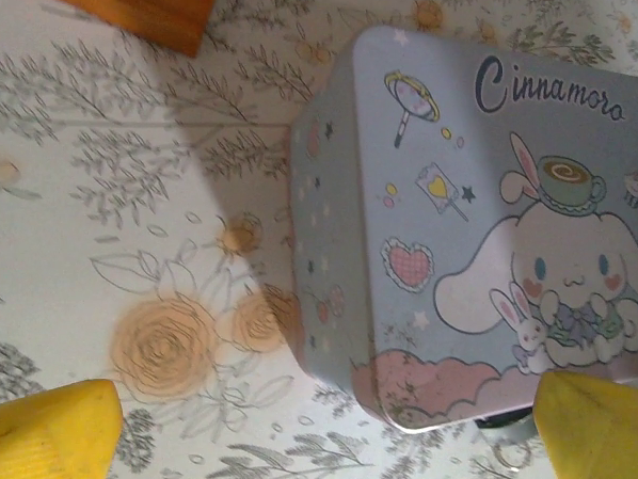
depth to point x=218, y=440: 16.9 centimetres.
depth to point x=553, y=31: 28.7 centimetres.
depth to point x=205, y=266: 17.7 centimetres.
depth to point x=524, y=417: 20.5 centimetres.
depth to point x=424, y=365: 12.5 centimetres.
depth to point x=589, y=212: 16.4 centimetres.
